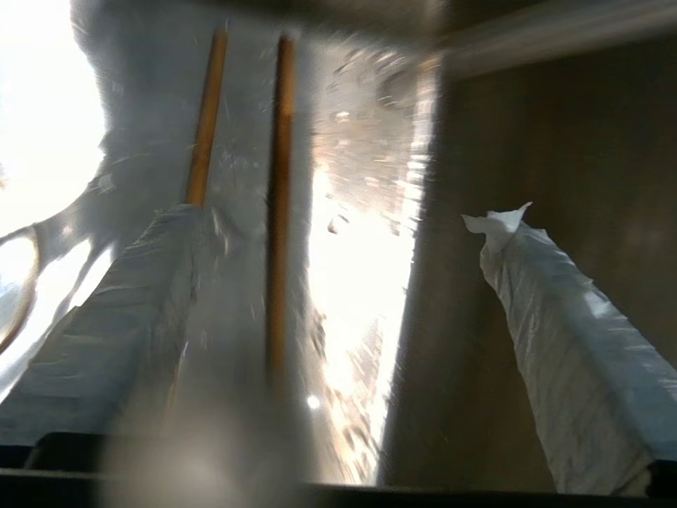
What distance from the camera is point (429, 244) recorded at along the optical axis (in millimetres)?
315

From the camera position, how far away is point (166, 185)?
25.6 cm

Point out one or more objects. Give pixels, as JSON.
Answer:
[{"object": "sticks", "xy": [278, 197]}]

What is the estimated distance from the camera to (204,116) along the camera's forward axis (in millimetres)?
254

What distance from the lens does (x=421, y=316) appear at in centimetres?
31.8
